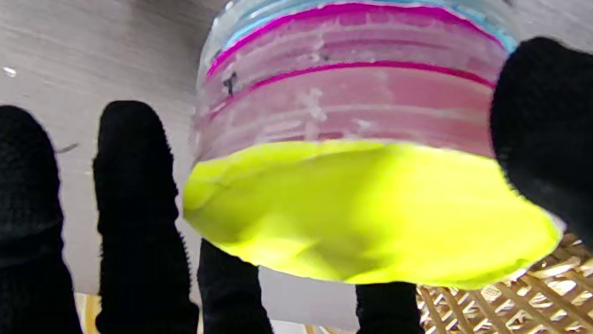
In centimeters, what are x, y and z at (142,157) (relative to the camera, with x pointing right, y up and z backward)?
(-3.2, 0.2, -9.2)

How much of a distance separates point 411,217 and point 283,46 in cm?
4.6

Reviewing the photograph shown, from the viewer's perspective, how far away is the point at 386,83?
0.091m

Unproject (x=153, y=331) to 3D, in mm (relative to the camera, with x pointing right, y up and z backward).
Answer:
(-25, -29, -81)

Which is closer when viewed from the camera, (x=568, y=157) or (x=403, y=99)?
(x=568, y=157)

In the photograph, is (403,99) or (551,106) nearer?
(551,106)

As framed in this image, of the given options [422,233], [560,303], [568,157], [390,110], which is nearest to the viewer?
[568,157]

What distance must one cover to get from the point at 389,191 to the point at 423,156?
0.039ft

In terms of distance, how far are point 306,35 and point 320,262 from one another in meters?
0.060

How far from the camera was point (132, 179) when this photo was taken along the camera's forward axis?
9.1 cm

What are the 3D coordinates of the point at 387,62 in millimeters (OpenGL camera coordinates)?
(17, 20, -93)

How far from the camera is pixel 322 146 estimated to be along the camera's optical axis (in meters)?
0.088

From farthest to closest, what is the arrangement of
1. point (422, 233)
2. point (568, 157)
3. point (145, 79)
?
point (145, 79) → point (422, 233) → point (568, 157)

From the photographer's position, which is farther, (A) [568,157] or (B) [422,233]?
(B) [422,233]

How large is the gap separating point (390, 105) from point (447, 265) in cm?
5.3

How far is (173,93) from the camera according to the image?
15.7 cm

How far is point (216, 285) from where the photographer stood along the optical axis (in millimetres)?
138

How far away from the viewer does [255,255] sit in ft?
0.411

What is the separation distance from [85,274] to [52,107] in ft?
0.973

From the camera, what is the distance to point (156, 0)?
118 millimetres

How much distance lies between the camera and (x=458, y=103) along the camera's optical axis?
0.305ft

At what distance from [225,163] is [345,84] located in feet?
0.095

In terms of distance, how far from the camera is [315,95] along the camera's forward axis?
0.092m
